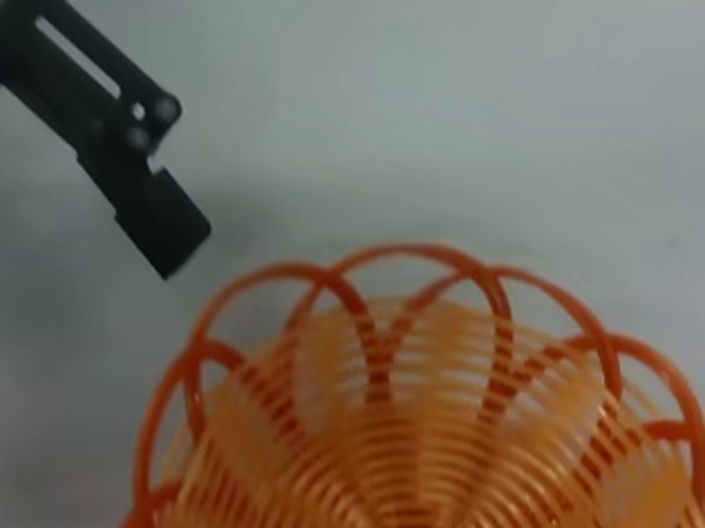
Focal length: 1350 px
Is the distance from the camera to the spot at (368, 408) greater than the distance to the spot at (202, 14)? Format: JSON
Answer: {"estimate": false}
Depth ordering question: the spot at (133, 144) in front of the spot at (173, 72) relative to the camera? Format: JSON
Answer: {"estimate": true}
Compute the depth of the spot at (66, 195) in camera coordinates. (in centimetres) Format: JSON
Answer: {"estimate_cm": 35.5}
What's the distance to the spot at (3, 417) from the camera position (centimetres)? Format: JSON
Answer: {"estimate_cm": 31.4}
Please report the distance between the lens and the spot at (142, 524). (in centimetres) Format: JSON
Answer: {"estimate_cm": 25.4}
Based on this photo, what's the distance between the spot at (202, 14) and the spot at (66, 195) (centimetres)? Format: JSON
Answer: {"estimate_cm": 7.7}
